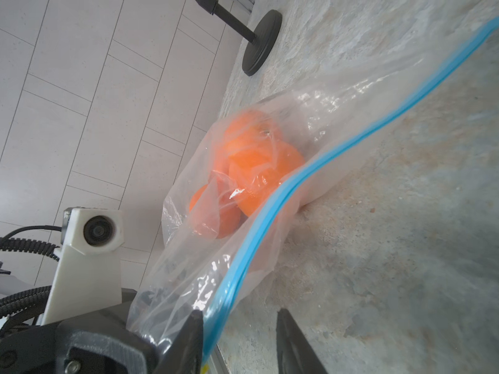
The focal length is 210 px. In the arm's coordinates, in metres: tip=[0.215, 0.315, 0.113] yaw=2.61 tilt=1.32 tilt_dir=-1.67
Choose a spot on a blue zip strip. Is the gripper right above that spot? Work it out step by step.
Blue zip strip: pixel (224, 299)
Spot straight below the gripper: (240, 317)
Error right in the image ≈ 0.006 m, after correcting for the viewing angle (in raw pixels, the point is left of the landing spot)
Error up in the image ≈ 0.004 m
Image right, in the arm's axes = (cos(yaw), sin(yaw)) = (cos(2.61), sin(2.61)) = (-0.862, 0.507)
Image up, in the arm's axes = (-sin(yaw), cos(yaw)) = (-0.507, -0.862)
Move = error right * image right + error up * image up = 0.006 * (-0.862, 0.507) + 0.004 * (-0.507, -0.862) = (-0.007, 0.000) m
Target = tip + move = (0.215, 0.315) + (-0.007, 0.000) = (0.208, 0.315) m
Length of the move = sqrt((-0.007)^2 + 0.000^2) = 0.007 m
Lined up (within 0.02 m)? 0.007 < 0.02, so yes
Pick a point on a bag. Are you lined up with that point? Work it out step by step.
Bag: pixel (274, 155)
Spot straight below the gripper: (240, 317)
Error right in the image ≈ -0.006 m, after correcting for the viewing angle (in raw pixels, the point is right of the landing spot)
Error up in the image ≈ 0.121 m
Image right, in the arm's axes = (cos(yaw), sin(yaw)) = (cos(2.61), sin(2.61)) = (-0.862, 0.507)
Image up, in the arm's axes = (-sin(yaw), cos(yaw)) = (-0.507, -0.862)
Move = error right * image right + error up * image up = -0.006 * (-0.862, 0.507) + 0.121 * (-0.507, -0.862) = (-0.056, -0.107) m
Target = tip + move = (0.215, 0.315) + (-0.056, -0.107) = (0.159, 0.208) m
Length of the move = sqrt((-0.056)^2 + (-0.107)^2) = 0.121 m
Lined up (within 0.02 m)? 0.121 >= 0.02, so no
